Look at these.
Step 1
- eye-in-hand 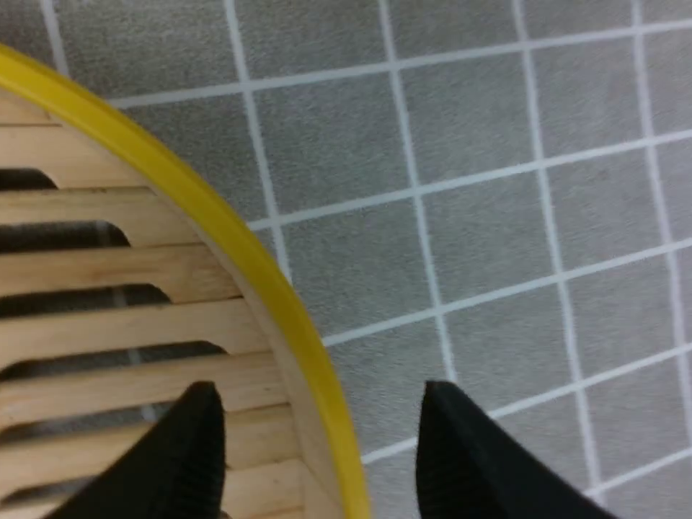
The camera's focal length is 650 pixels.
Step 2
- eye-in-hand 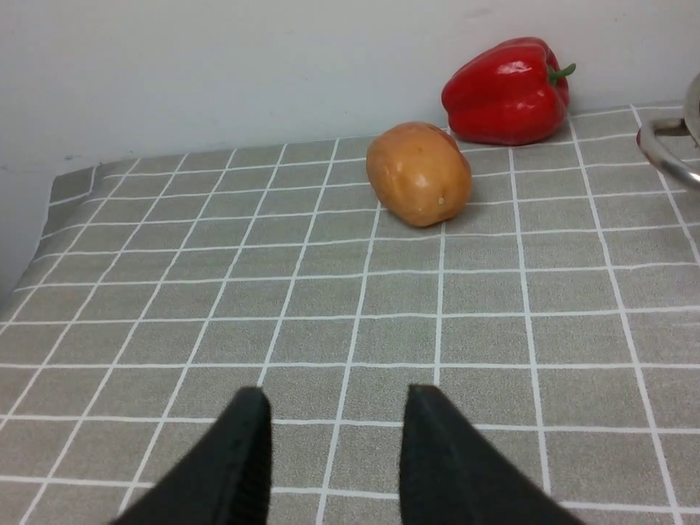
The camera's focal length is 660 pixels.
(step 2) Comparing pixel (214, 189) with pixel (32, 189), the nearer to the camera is pixel (214, 189).
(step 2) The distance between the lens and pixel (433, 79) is 54.7 cm.
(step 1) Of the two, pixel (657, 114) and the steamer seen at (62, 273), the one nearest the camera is the steamer seen at (62, 273).
